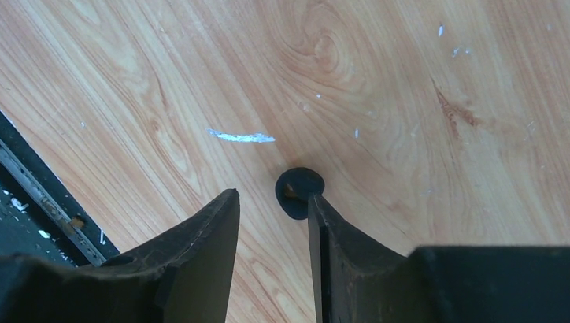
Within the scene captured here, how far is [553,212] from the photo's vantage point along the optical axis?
0.158 m

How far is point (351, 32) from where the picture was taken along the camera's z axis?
141 mm

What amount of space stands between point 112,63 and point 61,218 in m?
0.120

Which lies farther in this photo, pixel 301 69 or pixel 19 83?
pixel 19 83

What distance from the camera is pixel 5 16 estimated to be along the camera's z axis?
6.35 inches

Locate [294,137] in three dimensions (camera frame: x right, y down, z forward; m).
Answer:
(0.004, -0.012, 0.163)

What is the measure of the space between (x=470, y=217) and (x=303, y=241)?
0.279ft

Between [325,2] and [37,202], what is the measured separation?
21.2 cm

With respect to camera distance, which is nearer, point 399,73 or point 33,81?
point 399,73

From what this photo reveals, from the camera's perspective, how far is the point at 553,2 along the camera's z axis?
5.00 inches

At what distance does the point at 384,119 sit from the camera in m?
0.153

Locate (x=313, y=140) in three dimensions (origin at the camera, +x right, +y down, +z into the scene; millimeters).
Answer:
(14, -10, 162)

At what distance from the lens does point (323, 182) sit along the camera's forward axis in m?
0.169

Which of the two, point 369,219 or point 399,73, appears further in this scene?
point 369,219

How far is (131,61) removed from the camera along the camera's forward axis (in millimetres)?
161

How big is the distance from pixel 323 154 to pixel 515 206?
9.5 centimetres

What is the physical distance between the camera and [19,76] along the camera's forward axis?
17.3 centimetres
